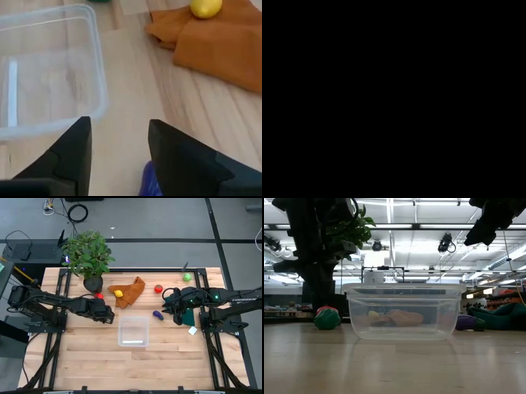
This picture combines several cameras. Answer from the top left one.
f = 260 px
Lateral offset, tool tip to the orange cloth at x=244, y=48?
Maybe 6.9 inches right.
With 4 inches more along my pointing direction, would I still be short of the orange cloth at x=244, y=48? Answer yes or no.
yes
